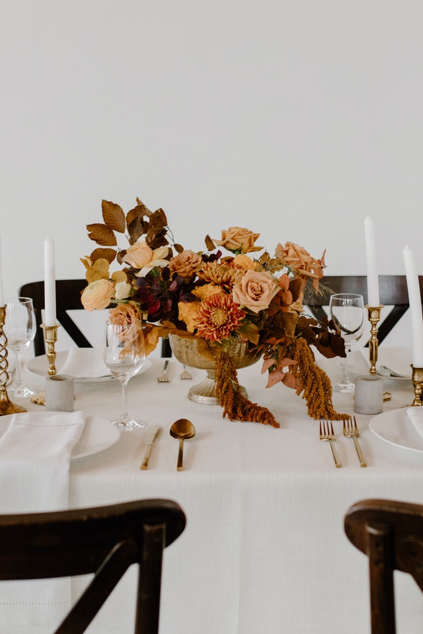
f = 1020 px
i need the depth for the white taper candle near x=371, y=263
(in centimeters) 213.7 cm.
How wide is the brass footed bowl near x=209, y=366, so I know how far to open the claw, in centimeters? 16.5 cm.
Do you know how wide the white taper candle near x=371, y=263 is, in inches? 0.8 in.
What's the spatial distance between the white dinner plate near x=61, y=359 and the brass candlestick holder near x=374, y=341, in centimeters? 73.6 cm.
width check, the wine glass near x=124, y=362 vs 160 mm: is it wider No.
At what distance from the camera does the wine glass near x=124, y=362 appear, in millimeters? 1912 mm.
